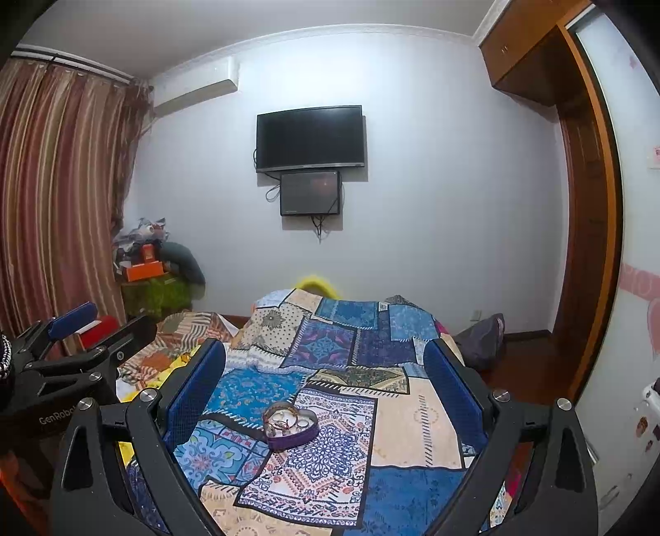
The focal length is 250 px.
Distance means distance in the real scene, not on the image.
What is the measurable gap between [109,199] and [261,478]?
89.83 inches

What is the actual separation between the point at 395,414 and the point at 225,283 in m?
1.734

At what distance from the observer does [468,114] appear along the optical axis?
1.346 metres

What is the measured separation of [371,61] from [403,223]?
4.151ft

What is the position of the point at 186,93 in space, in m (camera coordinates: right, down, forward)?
(-1.108, -1.468, 1.479)

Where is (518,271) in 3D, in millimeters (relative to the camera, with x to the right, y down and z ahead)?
(1511, -13, 1528)

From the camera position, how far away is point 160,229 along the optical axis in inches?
69.22

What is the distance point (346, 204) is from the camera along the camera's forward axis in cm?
164.5

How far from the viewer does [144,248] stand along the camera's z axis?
4.724ft

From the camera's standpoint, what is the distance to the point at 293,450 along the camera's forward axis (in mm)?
356

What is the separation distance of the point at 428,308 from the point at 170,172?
235.8cm

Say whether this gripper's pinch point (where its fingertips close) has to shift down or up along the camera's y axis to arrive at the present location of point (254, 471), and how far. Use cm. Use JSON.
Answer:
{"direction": "down", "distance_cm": 28.6}

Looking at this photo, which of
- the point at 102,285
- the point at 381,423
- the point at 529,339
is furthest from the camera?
the point at 529,339

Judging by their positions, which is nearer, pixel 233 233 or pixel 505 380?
pixel 505 380

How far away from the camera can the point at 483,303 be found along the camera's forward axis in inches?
64.41

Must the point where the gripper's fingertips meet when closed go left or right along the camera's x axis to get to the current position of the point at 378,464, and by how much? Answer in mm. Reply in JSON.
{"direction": "right", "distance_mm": 91}

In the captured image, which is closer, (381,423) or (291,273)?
(381,423)

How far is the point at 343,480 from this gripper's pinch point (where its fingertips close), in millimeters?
317

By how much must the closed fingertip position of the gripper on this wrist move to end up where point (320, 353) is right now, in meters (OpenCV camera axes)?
(-0.006, 0.223, 0.669)

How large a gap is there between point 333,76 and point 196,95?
1115 millimetres

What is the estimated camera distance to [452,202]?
4.995 feet

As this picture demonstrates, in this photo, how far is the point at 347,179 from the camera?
160.6 centimetres

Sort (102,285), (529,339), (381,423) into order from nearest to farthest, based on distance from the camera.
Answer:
(381,423)
(102,285)
(529,339)

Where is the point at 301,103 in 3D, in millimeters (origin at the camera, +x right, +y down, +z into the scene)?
(-142, -1209, 1526)

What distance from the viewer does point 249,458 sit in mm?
333

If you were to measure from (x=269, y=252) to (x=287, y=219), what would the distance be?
0.267m
